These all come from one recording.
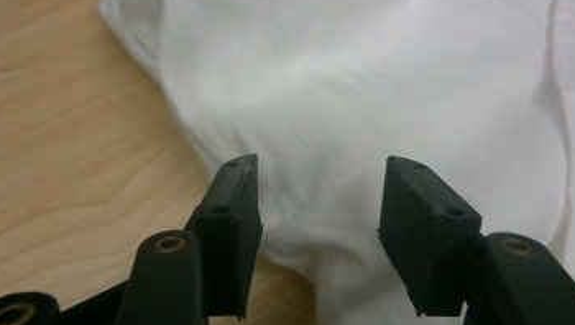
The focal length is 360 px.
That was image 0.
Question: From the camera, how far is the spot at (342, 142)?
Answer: 164 mm

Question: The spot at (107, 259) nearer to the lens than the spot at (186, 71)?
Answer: Yes

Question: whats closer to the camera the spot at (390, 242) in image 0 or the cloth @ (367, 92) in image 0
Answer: The spot at (390, 242) in image 0

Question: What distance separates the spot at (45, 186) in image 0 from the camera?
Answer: 163 mm

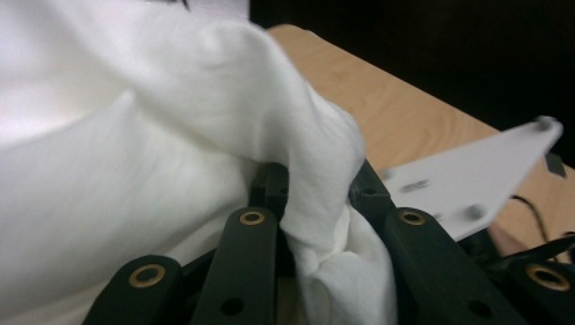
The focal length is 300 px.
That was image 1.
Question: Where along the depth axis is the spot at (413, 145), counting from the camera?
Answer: 379 mm

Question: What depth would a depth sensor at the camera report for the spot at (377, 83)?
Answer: 468 mm

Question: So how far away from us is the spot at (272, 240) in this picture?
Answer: 67 mm

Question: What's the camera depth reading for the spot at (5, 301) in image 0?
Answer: 58 mm

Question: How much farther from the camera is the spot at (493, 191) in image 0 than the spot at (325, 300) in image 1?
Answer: 93 mm

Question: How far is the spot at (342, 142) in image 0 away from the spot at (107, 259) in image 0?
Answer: 113 mm

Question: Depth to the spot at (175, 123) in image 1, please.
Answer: 101 mm

